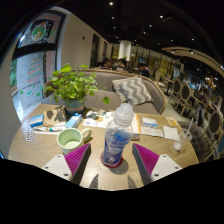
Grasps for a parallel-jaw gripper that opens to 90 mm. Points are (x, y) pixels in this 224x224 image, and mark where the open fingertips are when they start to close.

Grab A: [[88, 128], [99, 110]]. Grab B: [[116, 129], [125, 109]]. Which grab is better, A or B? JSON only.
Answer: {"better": "B", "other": "misses"}

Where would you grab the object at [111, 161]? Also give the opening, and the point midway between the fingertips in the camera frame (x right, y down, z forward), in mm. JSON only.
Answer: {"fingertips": [[107, 111], [141, 122]], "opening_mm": 79, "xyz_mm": [25, 12, 187]}

